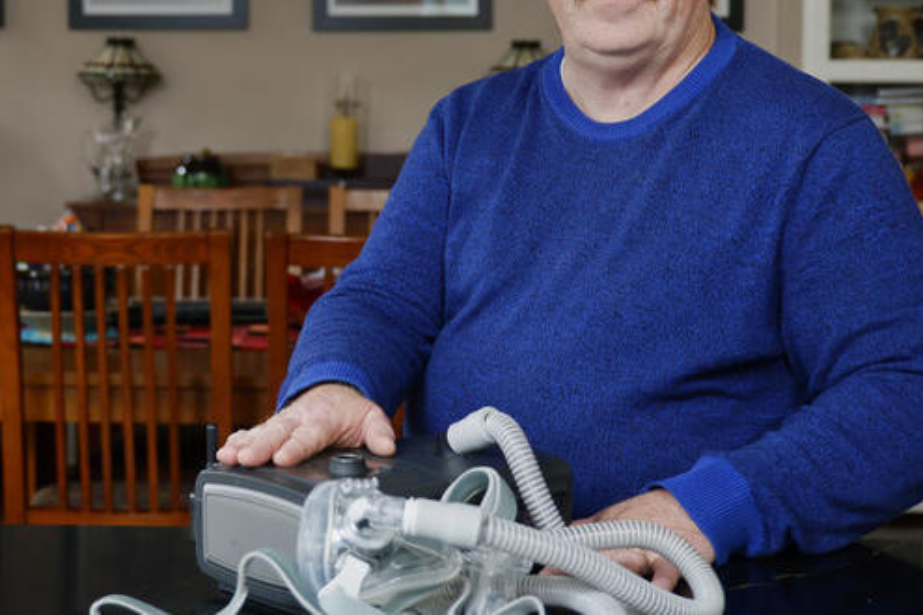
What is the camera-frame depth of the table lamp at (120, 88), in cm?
425.8
